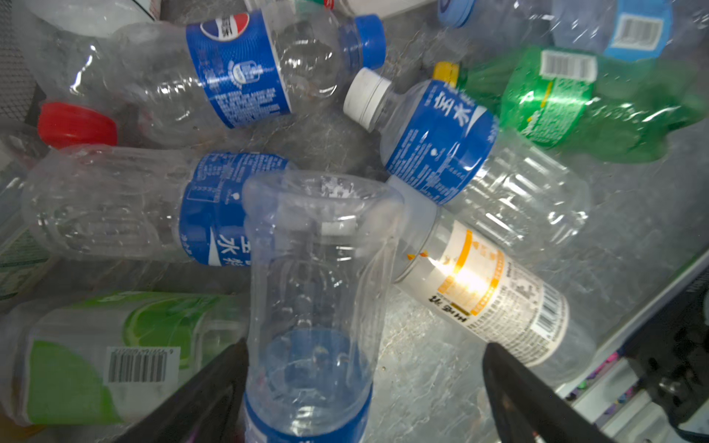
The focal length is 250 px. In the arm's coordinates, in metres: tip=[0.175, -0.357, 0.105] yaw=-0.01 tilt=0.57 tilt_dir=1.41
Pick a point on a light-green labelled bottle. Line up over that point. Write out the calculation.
Light-green labelled bottle: pixel (95, 360)
Where the gripper would land: (353, 347)
Error right in the picture: about -0.124 m
Error up in the picture: about -0.010 m
Picture right, in the arm's axes = (cos(yaw), sin(yaw)) = (cos(-0.01), sin(-0.01)) = (1.000, -0.010)
Picture up, in the arm's axes = (-sin(yaw), cos(yaw)) = (0.010, 1.000)
Move = error right * picture right + error up * picture up = -0.124 * (1.000, -0.010) + (-0.010) * (0.010, 1.000) = (-0.124, -0.009) m
Target = tip + move = (0.175, -0.357) + (-0.124, -0.009) = (0.051, -0.366) m
Distance to move = sqrt((-0.124)^2 + (-0.009)^2) = 0.124 m
Lined up to begin with (within 0.02 m)? 0.124 >= 0.02, so no
